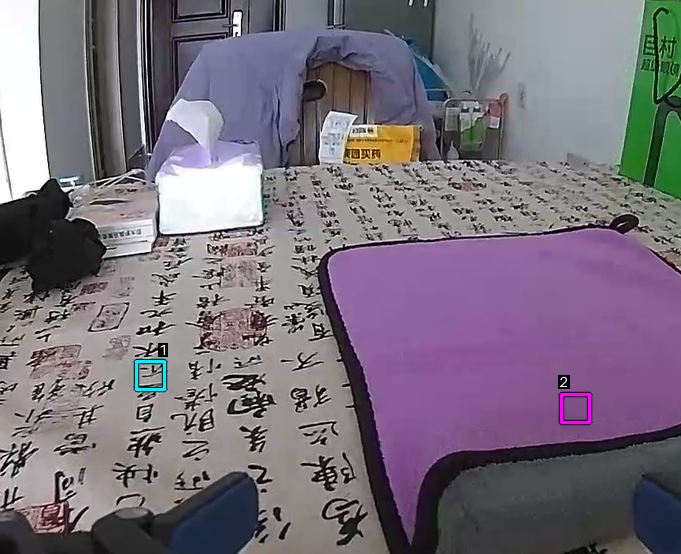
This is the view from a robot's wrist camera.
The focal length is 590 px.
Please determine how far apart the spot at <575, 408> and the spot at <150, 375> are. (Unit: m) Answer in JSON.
{"estimate_m": 0.237}
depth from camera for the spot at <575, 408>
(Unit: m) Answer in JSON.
{"estimate_m": 0.277}
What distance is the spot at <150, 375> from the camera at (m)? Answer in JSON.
{"estimate_m": 0.328}
